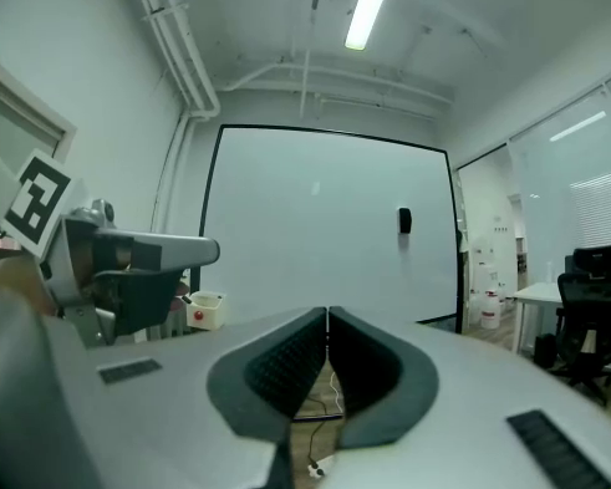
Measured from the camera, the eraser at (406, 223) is 72 cm away.
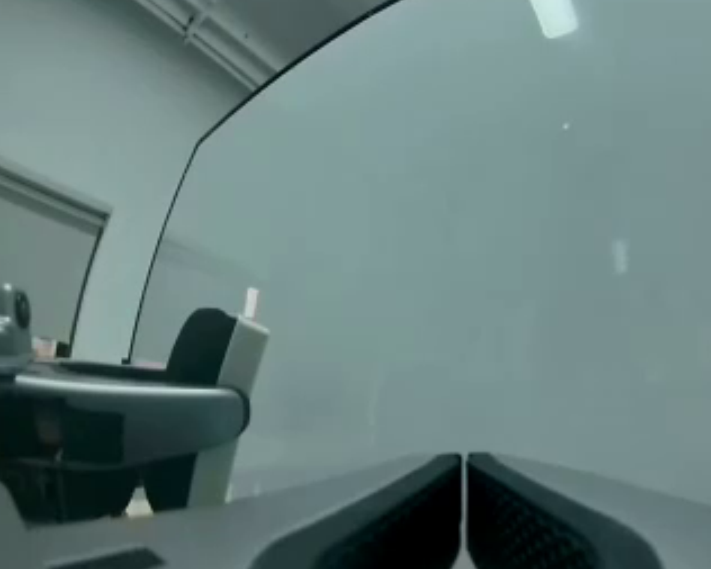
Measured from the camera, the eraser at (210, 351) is 17 cm away.
